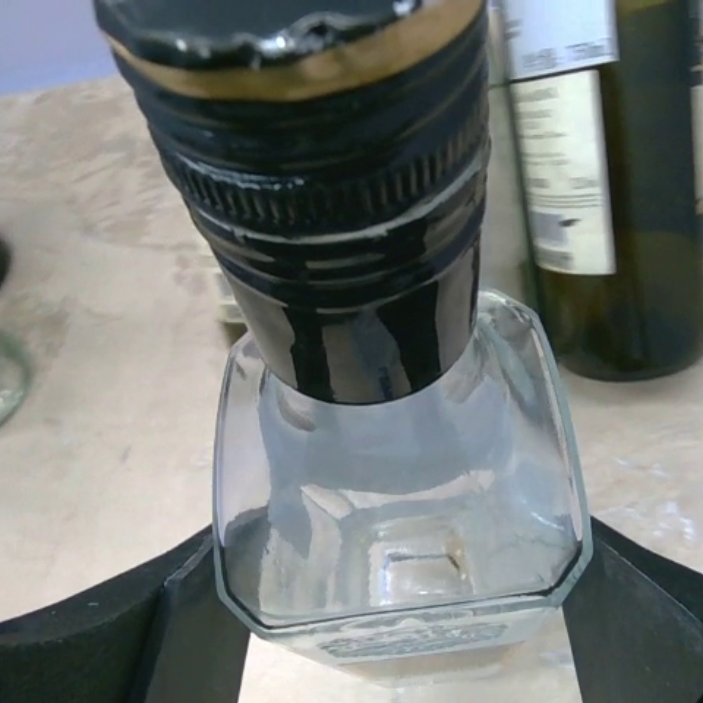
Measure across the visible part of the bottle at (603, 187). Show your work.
Real size ≈ 6.5 cm
Endpoints: (525, 193), (694, 182)
Apparent size = √((694 - 525)² + (193 - 182)²) = 169 px
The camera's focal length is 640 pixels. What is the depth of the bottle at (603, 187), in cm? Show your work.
Depth = focal length × real size / apparent size = 640 × 6.5 / 169 = 24.6 cm
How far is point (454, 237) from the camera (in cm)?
7.0
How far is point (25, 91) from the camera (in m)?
0.582
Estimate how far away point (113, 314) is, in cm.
44.6
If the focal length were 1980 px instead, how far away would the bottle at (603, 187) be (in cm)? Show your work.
Depth = focal length × real size / apparent size = 1980 × 6.5 / 169 = 76.2 cm
